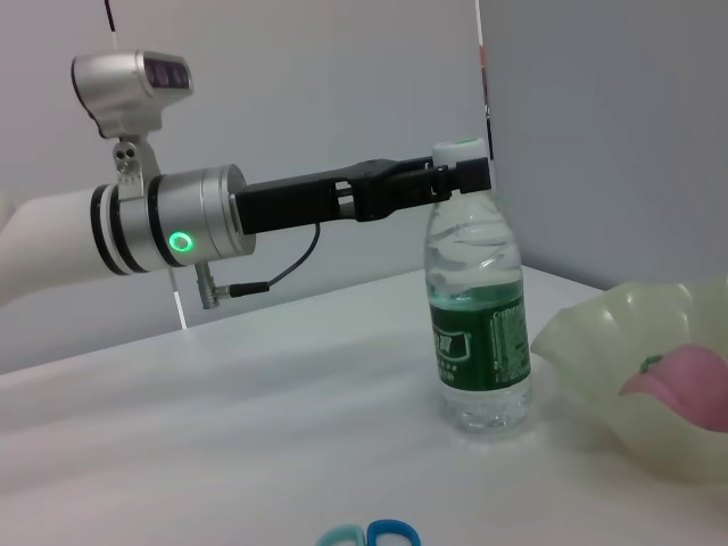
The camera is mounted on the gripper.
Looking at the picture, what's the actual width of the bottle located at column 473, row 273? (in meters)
0.057 meters
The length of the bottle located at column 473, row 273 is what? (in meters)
0.148 meters
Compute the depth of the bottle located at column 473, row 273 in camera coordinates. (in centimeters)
40.7 centimeters
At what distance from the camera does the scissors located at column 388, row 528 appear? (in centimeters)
35.3 centimeters
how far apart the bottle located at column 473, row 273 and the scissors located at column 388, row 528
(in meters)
0.150 meters
